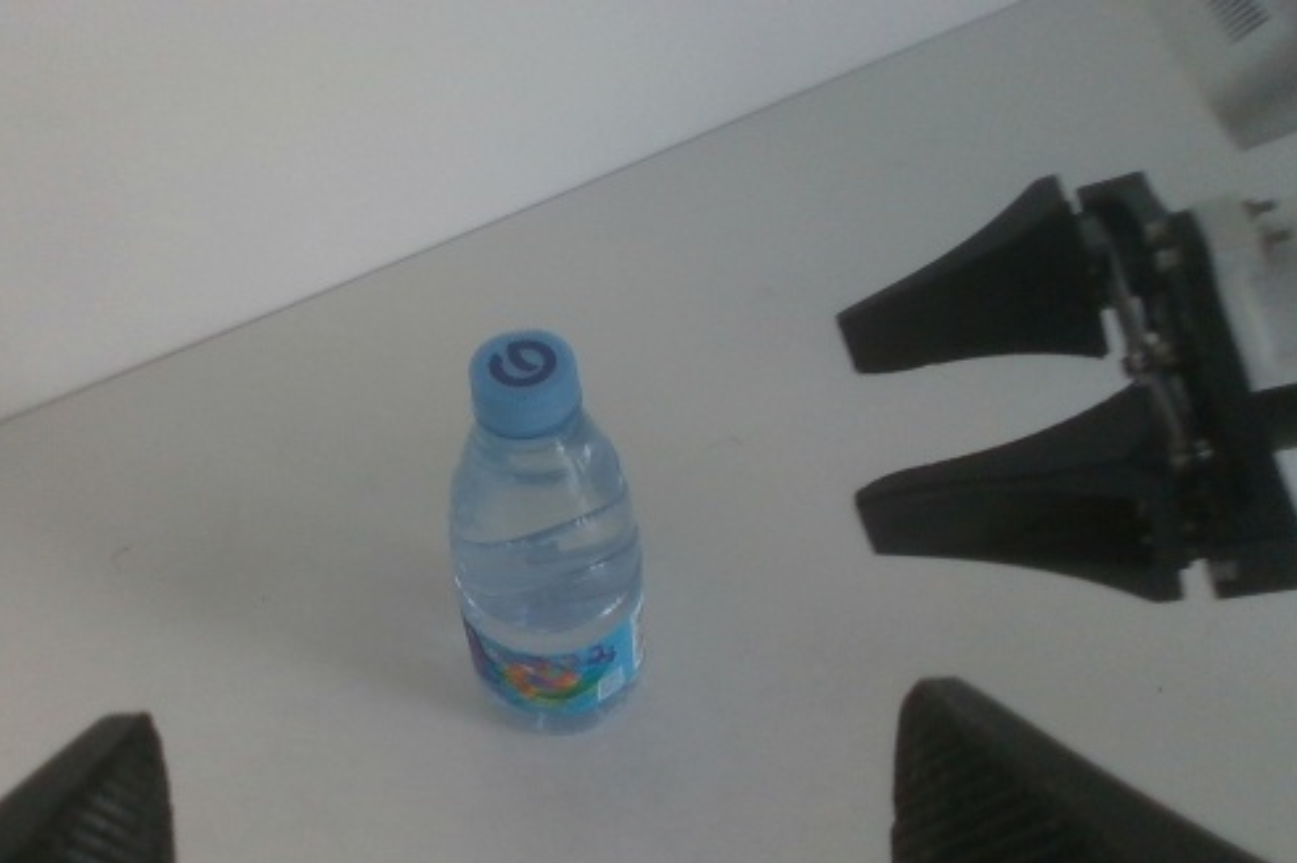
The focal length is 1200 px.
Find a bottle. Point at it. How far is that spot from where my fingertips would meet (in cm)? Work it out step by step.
Where the fingertips would meet: at (546, 788), depth ≈ 11.9 cm
Bottle: at (543, 541), depth ≈ 36.6 cm
Forward = object depth - fingertip depth = 36.6 - 11.9 = 24.7 cm
Right of the fingertips ≈ 0.7 cm
Down from the fingertips ≈ -1.1 cm
Straight-line distance = √(forward² + right² + down²) = √(24.7² + 0.7² + (-1.1)²) = 24.7 cm
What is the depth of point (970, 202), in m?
0.627
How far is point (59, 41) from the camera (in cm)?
49.7
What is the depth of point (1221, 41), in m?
0.231
